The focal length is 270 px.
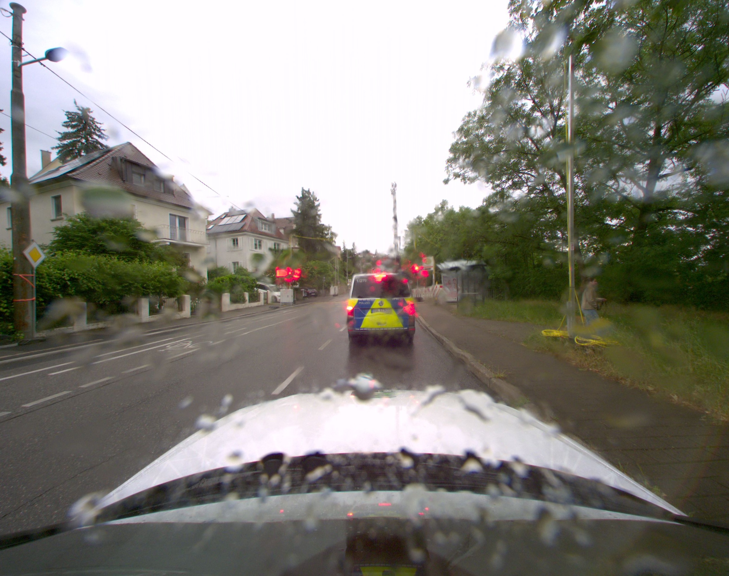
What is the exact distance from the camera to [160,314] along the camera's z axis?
13.0m

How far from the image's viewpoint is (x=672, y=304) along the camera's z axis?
9671mm

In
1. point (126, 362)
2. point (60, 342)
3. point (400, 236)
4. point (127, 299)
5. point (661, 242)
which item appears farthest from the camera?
point (400, 236)

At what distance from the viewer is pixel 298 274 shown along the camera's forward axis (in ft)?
94.7

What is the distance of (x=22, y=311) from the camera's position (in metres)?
7.71

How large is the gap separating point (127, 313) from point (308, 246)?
41.6m

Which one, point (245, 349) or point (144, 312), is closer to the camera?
point (245, 349)

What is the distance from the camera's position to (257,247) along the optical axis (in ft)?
120

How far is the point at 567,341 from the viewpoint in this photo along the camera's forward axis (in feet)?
16.5

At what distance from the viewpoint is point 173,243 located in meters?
21.3

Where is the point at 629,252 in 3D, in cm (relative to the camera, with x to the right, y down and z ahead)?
(982, -128, 1032)

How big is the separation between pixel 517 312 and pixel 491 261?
1155 centimetres

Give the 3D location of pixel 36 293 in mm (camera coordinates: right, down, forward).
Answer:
(-9840, 197, 8056)

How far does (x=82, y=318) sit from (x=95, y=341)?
2.59 m

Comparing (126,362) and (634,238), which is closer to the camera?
(126,362)

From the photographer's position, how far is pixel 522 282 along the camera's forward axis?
1718cm

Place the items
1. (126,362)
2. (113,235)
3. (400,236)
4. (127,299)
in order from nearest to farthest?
(126,362) → (127,299) → (113,235) → (400,236)

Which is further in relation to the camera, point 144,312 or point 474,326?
point 144,312

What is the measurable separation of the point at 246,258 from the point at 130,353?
2996 cm

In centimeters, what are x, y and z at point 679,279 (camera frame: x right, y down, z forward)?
(1334, -29, 1172)

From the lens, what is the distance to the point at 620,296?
35.1 feet

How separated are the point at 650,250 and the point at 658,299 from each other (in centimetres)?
252

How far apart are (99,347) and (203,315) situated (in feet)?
27.6
